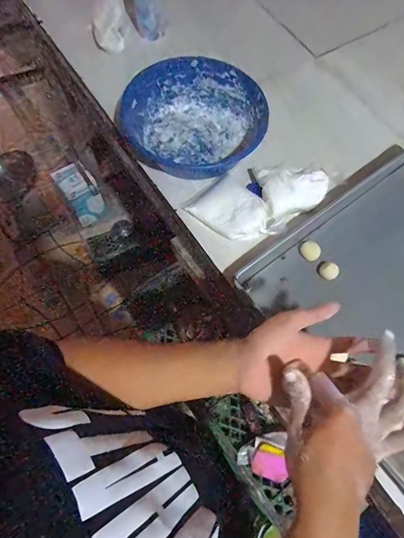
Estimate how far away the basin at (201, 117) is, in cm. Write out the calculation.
Endpoints: (114, 117), (269, 117)
Actual size ≈ 29.7 cm
Size in pixels = 269 - 114 = 155 px
Focal length ≈ 350 px
Distance = focal length * actual size / size in pixels = 350 * 29.7 / 155 = 67.1 cm
